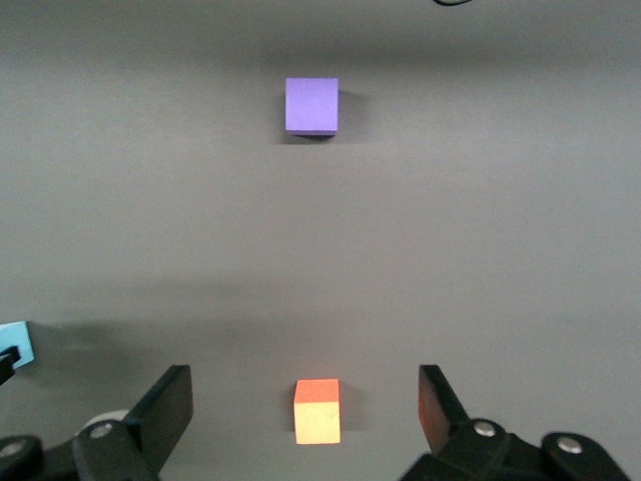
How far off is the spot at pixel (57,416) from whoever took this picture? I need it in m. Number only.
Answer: 0.587
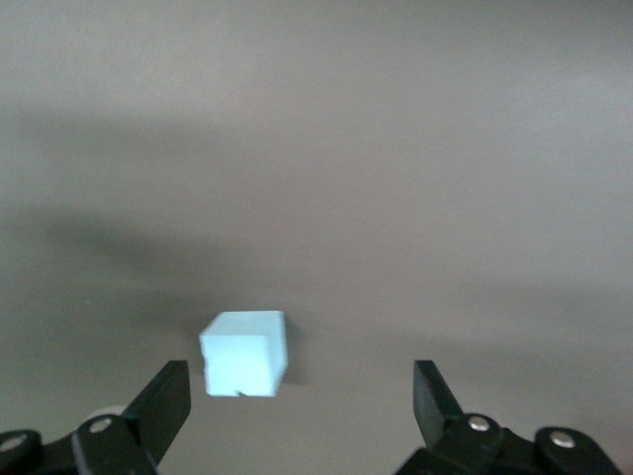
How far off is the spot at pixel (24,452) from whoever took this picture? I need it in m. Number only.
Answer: 0.096
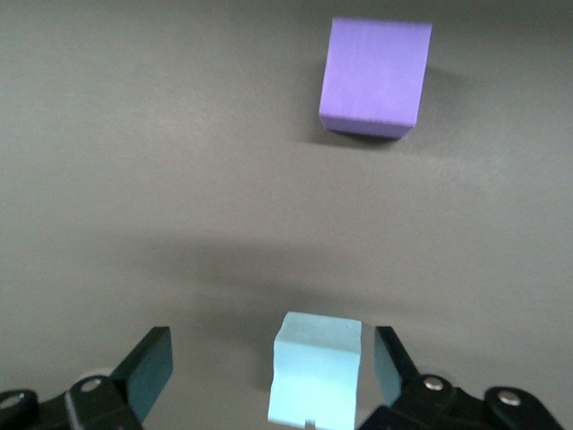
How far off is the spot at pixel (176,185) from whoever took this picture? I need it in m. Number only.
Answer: 0.303
